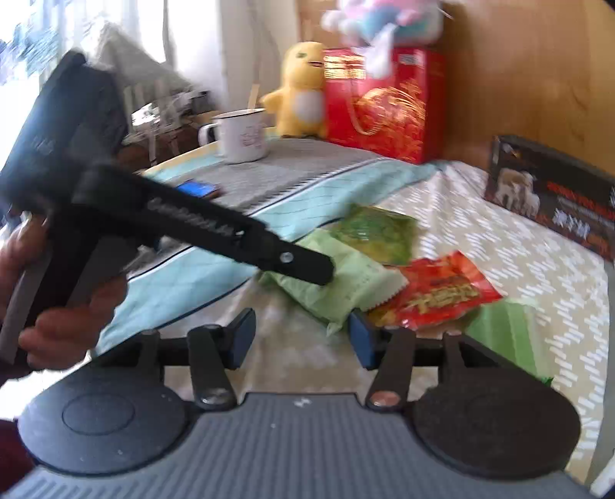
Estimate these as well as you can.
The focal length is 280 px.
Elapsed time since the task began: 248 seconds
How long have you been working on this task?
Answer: 248 seconds
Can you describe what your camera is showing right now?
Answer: A black gripper is pinching a pale green packet above a cloth-covered table with other packets, while a hand holds a black device on the left and a mug and plush toys sit in the background.
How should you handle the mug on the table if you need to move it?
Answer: Grip it steadily by the handle or body and keep it upright in case there is something inside.
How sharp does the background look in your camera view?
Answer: Soft and blurry
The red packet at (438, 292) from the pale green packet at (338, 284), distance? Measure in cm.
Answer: ~6.3 centimetres.
